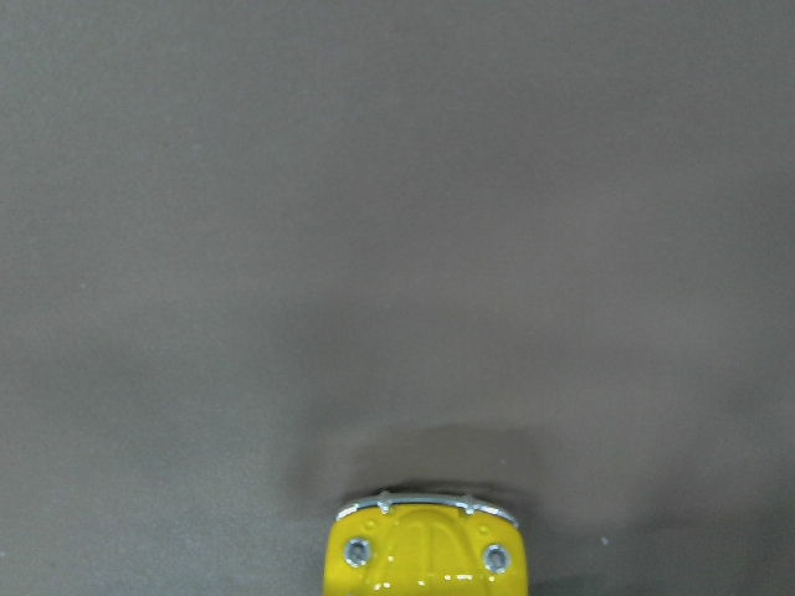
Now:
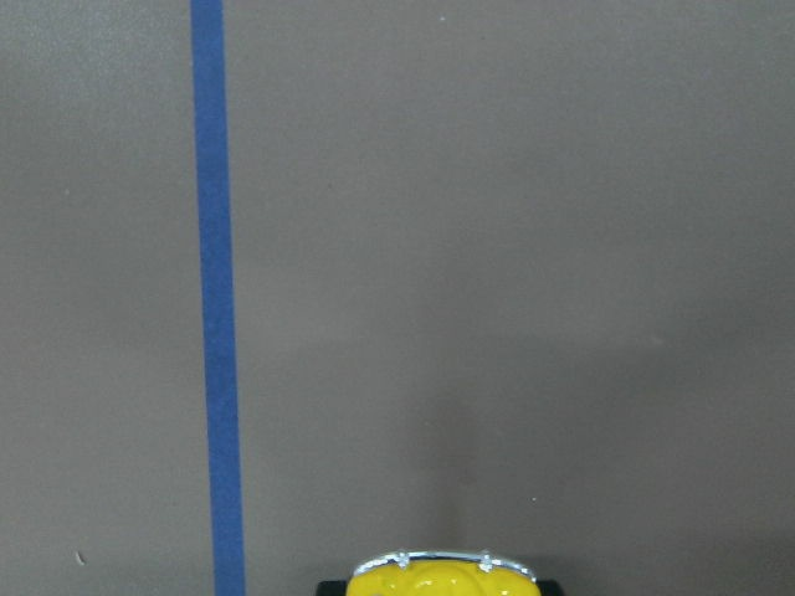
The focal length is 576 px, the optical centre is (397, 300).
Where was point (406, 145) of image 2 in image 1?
out of view
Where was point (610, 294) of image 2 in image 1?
out of view
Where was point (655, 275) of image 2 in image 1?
out of view
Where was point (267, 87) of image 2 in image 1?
out of view
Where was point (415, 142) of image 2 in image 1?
out of view
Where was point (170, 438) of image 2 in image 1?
out of view
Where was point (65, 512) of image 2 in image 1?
out of view
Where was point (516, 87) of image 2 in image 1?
out of view
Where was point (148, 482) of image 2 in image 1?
out of view
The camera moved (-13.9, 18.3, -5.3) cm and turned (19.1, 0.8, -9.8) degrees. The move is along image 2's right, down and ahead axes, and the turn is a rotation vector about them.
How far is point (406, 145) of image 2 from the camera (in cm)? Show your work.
In image 1: out of view, so can't triangulate
Estimated depth ≈ 18.1 cm
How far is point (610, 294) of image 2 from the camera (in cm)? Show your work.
In image 1: out of view, so can't triangulate
Estimated depth ≈ 18.1 cm
